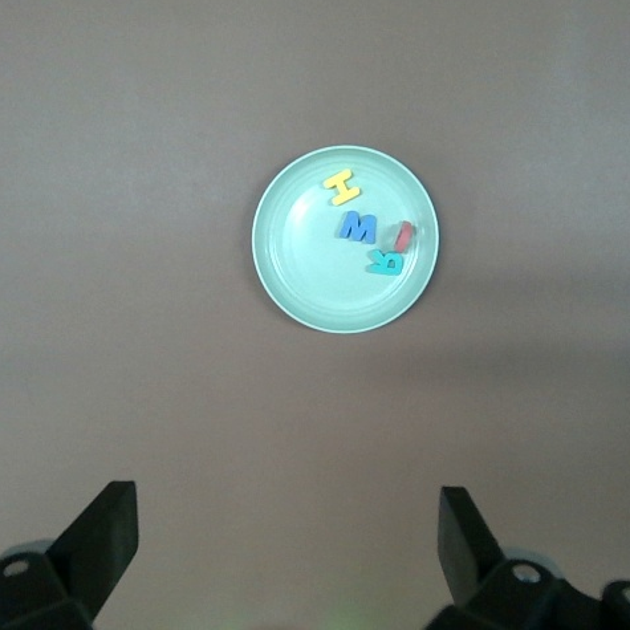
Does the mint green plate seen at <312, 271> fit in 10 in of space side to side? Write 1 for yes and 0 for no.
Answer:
1
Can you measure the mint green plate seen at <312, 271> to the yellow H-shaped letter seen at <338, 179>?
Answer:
4.1 in
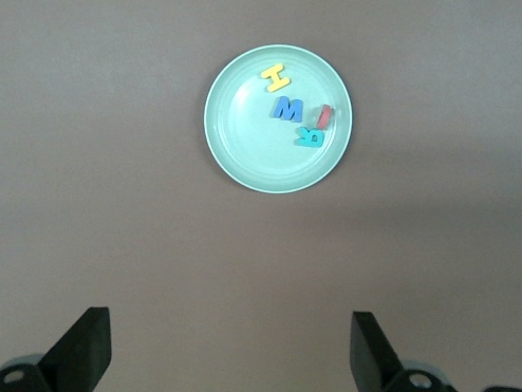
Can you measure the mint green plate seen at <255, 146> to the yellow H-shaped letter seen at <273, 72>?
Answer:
4.1 in
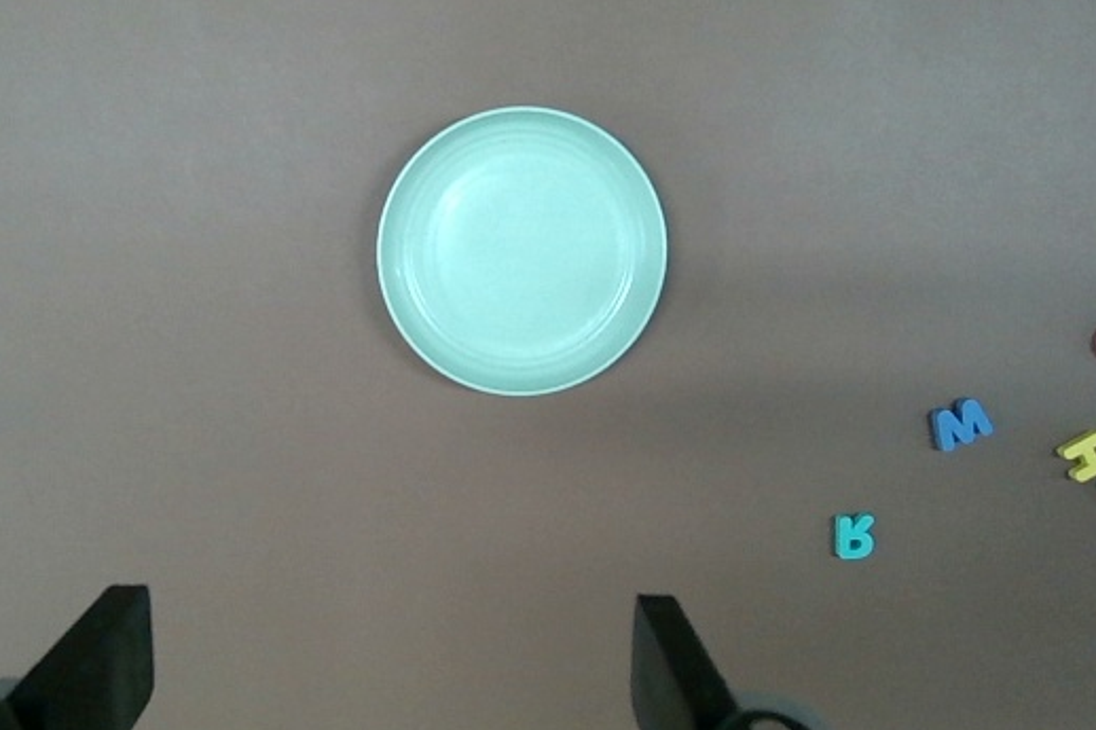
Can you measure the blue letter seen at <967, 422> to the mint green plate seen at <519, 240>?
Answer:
14.1 in
